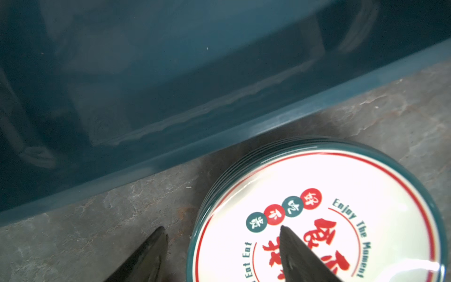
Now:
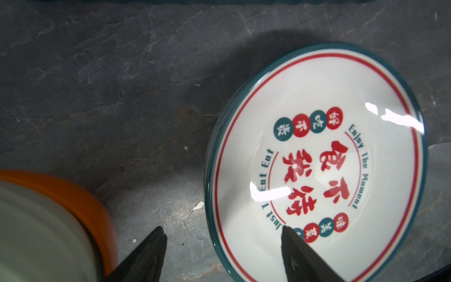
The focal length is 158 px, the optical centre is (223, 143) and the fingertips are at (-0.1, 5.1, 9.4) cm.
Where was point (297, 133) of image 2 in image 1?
[272, 222]
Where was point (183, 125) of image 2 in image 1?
[185, 221]
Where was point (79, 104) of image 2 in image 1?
[109, 222]
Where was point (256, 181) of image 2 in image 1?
[241, 270]
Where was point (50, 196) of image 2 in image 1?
out of view
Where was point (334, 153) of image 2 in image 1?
[320, 230]
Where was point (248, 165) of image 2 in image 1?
[229, 259]
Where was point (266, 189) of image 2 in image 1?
[252, 275]
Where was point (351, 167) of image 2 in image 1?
[346, 239]
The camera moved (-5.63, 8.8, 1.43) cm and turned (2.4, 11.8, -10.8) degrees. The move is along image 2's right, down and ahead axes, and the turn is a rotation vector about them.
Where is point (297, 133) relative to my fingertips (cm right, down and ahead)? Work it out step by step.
Match in image 1: (272, 222)
Lens distortion: small
Without the rotation = (272, 222) rotated by (-2.4, -11.8, 10.8) degrees = (223, 232)
Parallax in y = 232 - 133 = 99 px
Pixels from centre = 232 - 143 = 89 px
Depth = (focal length * move down - pixels from centre * move ahead) / parallax = (158 * 8.8 - 89 * 1.43) / 99 = (1390.4 - 127.27) / 99 = 1263.13 / 99 = 12.8 cm
Right of the camera = (x - centre x) * depth / focal length = (297 - 223) * 12.8 / 158 = 6.0 cm
Down from the camera = (y - centre y) * depth / focal length = (133 - 143) * 12.8 / 158 = -0.8 cm
Offset = (right, down, depth) - fingertips = (6.0, -0.8, 12.8) - (-0.1, 5.1, 9.4) = (6.1, -5.9, 3.4) cm
Between the fingers? no
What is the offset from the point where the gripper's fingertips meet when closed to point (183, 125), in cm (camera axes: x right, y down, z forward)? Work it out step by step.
Match in image 1: (185, 221)
Lens distortion: small, but non-square pixels can throw off triangulation
Depth ~ 14.0 cm
Right of the camera = (x - centre x) * depth / focal length = (183 - 223) * 14.0 / 158 = -3.5 cm
Down from the camera = (y - centre y) * depth / focal length = (125 - 143) * 14.0 / 158 = -1.6 cm
Offset = (right, down, depth) - fingertips = (-3.5, -1.6, 14.0) - (-0.1, 5.1, 9.4) = (-3.4, -6.7, 4.6) cm
Between the fingers? no
